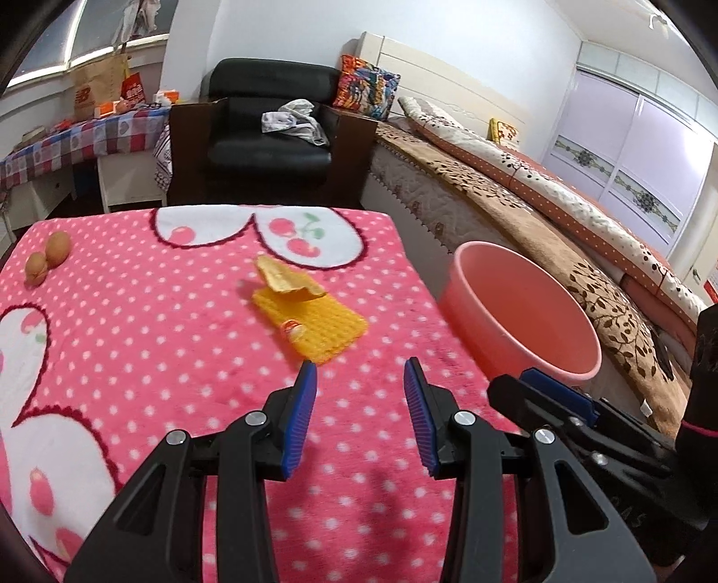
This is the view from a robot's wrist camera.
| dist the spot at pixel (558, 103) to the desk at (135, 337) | 3.52 meters |
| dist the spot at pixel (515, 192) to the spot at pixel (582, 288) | 0.49 meters |
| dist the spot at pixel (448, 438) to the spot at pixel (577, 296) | 0.55 meters |
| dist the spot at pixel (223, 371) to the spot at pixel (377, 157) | 1.21 meters |
